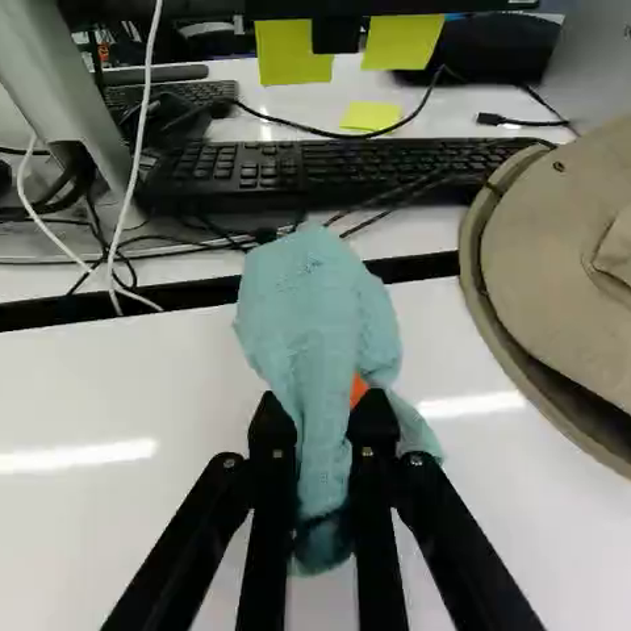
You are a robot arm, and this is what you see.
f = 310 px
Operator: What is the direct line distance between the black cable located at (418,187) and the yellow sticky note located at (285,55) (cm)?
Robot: 17.7 cm
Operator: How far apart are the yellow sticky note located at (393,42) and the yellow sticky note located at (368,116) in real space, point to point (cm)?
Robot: 13.5 cm
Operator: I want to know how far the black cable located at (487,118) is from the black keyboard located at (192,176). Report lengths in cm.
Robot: 40.4 cm
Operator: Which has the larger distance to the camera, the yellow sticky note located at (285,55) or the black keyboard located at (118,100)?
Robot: the black keyboard
